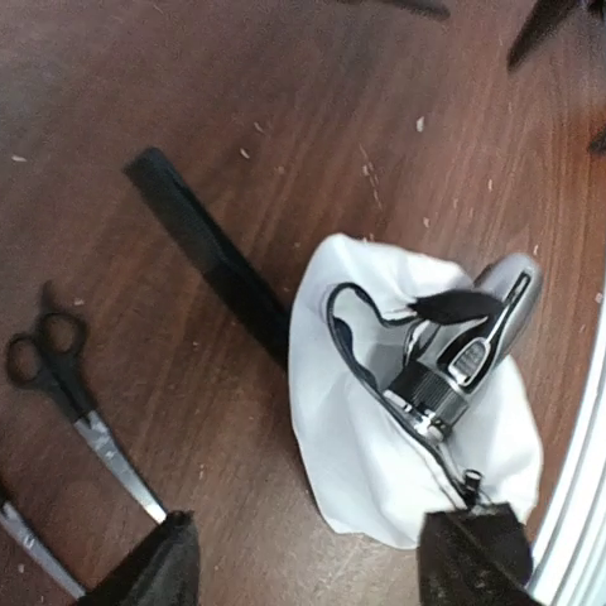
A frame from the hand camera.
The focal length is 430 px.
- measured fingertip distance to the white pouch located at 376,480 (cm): 5.4
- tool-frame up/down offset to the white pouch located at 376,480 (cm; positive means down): 2.5
